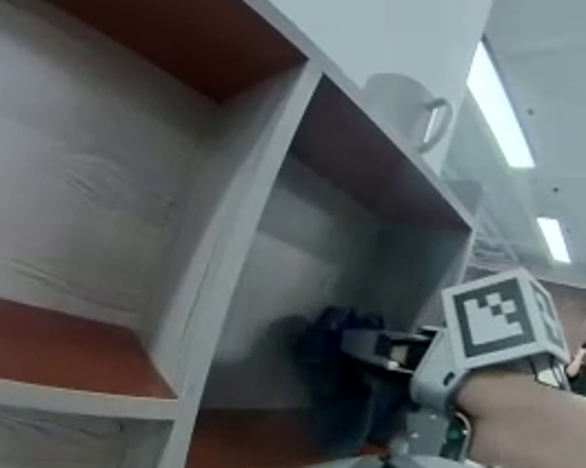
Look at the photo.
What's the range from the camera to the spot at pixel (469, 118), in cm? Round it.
approx. 251 cm
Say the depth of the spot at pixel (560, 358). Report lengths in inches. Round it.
approx. 7 in
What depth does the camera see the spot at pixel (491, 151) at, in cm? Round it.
approx. 277 cm
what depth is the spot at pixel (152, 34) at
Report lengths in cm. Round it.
approx. 23 cm
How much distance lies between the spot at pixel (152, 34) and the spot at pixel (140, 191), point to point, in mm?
approx. 118 mm
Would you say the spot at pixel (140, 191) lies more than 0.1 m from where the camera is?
yes
